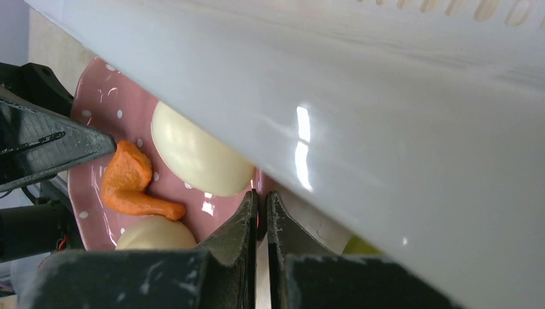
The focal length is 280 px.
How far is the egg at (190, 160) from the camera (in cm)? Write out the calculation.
Actual size ≈ 2.6 cm
Endpoints: (179, 178), (209, 134)
Apparent size = √((209 - 179)² + (178 - 134)²) = 53 px
Distance from the camera = focal length · actual size / apparent size = 280 · 2.6 / 53 = 13.7 cm
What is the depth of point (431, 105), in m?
0.111
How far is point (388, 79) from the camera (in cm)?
12.0
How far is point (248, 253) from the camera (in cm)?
7.0
